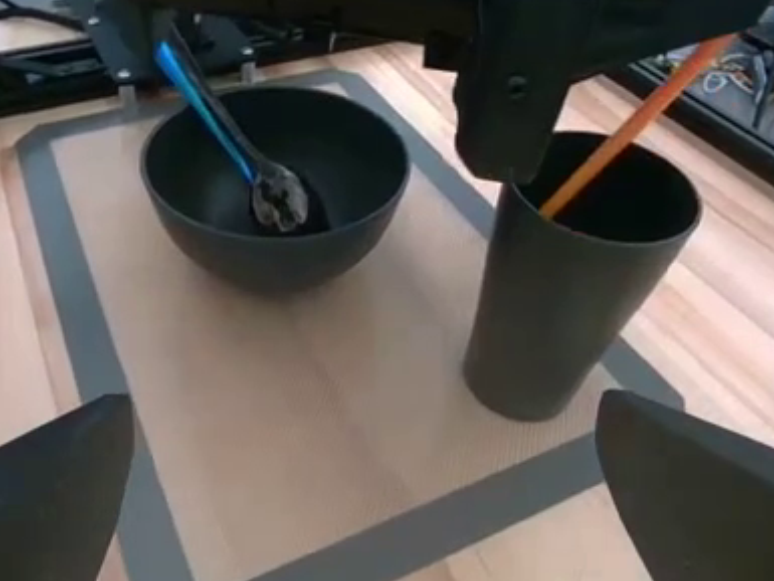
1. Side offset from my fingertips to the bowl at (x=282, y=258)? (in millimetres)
For the bowl at (x=282, y=258): 25 mm to the left.
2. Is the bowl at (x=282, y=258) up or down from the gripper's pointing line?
To aim directly at the bowl at (x=282, y=258), the end effector must shift, in its own frame, down.
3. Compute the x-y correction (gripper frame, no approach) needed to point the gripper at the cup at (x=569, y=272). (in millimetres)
To center the cup at (x=569, y=272) on the tool axis, the gripper moves 90 mm to the right and 20 mm down.
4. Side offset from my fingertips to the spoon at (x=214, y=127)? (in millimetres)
For the spoon at (x=214, y=127): 69 mm to the left.
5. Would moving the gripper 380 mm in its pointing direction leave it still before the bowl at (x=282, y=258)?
No.
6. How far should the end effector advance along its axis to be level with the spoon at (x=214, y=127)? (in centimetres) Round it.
31 cm in the pointing direction.
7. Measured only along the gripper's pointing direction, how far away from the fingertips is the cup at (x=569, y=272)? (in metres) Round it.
About 0.15 m, forward only.
